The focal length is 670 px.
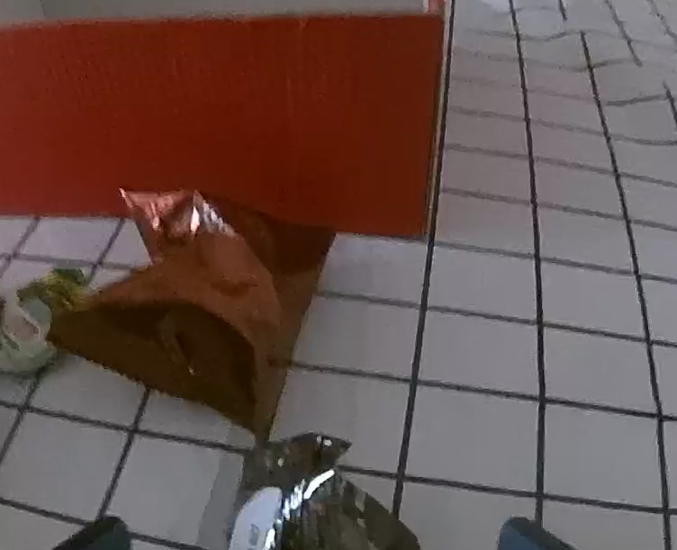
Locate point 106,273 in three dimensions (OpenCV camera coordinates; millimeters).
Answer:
(-101, -3, 281)

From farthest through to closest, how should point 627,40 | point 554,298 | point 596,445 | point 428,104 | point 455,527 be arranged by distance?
point 627,40 → point 554,298 → point 428,104 → point 596,445 → point 455,527

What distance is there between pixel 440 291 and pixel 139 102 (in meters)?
0.142

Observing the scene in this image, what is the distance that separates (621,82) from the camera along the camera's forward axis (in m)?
0.393

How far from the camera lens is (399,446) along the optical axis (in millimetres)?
222

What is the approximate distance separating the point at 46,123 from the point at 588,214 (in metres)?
0.250

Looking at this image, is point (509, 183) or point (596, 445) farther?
point (509, 183)

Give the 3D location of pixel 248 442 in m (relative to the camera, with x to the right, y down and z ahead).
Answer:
(-0.031, 0.057, 0.223)

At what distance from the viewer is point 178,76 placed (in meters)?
0.238

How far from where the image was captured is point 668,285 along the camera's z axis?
276 mm

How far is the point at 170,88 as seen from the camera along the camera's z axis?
243 mm

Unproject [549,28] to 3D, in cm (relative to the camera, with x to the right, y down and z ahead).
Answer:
(15.4, -18.5, 45.6)

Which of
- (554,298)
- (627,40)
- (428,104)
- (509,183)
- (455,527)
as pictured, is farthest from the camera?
(627,40)

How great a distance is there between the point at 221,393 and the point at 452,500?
0.274 ft

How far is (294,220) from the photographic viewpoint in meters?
0.293

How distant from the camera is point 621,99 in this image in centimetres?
38.5

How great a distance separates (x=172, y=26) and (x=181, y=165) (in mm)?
68

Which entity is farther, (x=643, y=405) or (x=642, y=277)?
(x=642, y=277)

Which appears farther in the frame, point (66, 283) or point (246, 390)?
point (66, 283)

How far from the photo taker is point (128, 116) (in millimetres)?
256

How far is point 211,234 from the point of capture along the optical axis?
0.219 m

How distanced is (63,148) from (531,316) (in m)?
0.210

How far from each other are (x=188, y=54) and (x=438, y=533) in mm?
186
